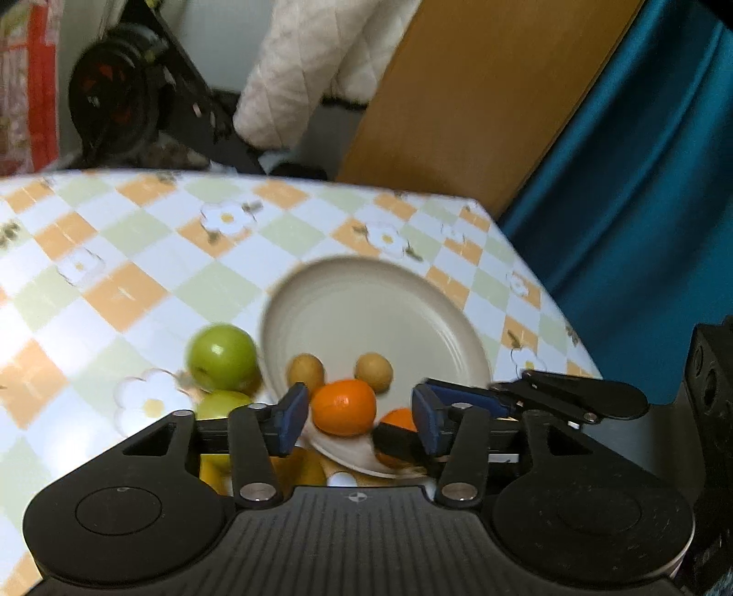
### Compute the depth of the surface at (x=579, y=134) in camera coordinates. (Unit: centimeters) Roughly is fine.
45 cm, roughly.

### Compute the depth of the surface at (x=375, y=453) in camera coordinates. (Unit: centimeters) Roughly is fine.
22 cm, roughly.

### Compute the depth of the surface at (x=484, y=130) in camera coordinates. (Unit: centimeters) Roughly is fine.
50 cm, roughly.

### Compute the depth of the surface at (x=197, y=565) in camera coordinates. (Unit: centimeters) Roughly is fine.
4 cm, roughly.

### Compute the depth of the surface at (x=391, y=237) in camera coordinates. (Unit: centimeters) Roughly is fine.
40 cm, roughly.

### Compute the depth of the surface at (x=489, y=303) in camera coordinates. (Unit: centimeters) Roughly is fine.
40 cm, roughly.

